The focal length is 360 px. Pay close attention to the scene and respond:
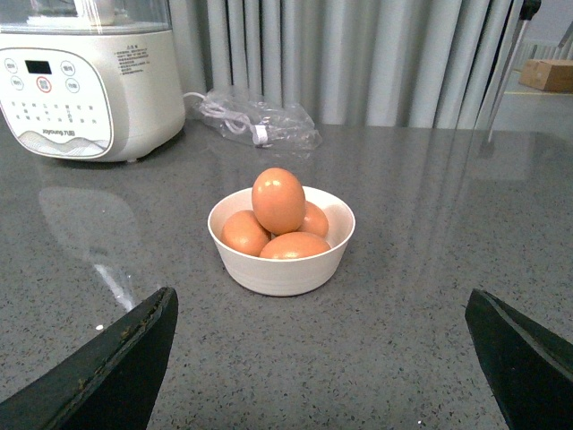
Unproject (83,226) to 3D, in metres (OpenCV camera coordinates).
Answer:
(-0.213, 0.007, 0.371)

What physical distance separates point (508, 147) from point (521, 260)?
35.3 cm

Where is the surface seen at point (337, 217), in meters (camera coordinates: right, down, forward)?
(0.045, -0.002, 0.317)

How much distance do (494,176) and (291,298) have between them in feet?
1.242

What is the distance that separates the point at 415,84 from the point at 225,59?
362 mm

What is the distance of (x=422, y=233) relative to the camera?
1.192 feet

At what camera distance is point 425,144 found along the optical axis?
1.991 feet

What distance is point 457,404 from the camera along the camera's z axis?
0.205 metres

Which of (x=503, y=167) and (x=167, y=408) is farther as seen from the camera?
(x=503, y=167)

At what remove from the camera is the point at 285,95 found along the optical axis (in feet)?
2.252

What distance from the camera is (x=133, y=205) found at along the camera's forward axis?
0.409 meters

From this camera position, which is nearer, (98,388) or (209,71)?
(98,388)

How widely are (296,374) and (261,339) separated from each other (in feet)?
0.119

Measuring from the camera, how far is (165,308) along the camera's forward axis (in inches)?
3.64

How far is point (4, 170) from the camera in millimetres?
490

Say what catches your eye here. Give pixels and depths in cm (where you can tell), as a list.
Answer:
- white bowl [282,268]: 25.0 cm
- cable [257,137]

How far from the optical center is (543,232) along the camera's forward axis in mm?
368

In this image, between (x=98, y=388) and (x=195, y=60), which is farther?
(x=195, y=60)
